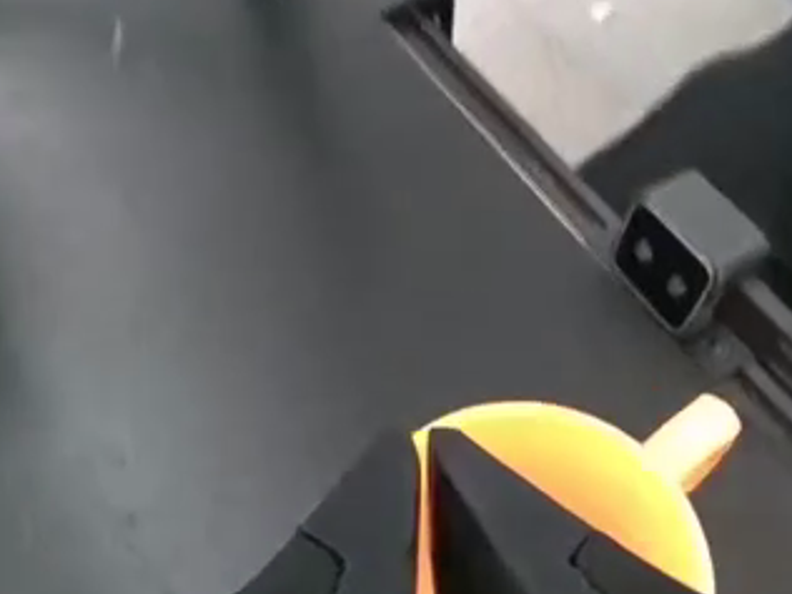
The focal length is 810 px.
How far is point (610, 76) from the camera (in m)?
1.530
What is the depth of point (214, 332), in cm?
34.3
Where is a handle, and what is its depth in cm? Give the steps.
Location: (682, 449)
Endpoints: (671, 419), (715, 464)
Size in pixels = √((715 − 671)² + (464 − 419)²) = 63 px
Physical size ≈ 1.6 cm
Distance = focal length × physical size ÷ size in pixels = 810 × 1.6 ÷ 63 = 20.6 cm
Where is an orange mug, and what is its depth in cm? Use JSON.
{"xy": [617, 479], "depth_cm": 19.9}
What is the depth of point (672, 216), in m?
0.285
